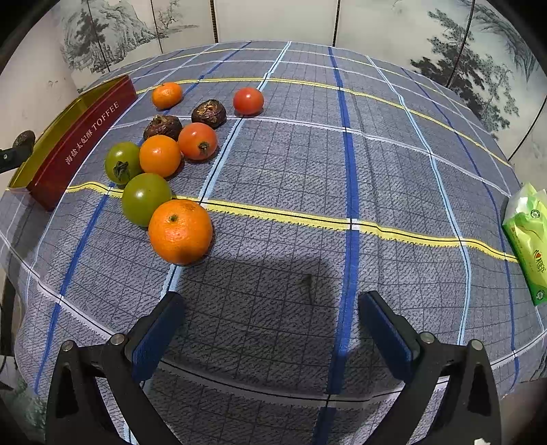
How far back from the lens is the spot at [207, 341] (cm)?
10.1 cm, roughly.

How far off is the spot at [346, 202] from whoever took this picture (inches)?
The depth is 5.6 in.

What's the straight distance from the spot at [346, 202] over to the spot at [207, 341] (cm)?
Best guess: 12.6 cm.

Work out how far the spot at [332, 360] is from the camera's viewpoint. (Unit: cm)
9.6 cm, roughly.

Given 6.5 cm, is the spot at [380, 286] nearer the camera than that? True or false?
False

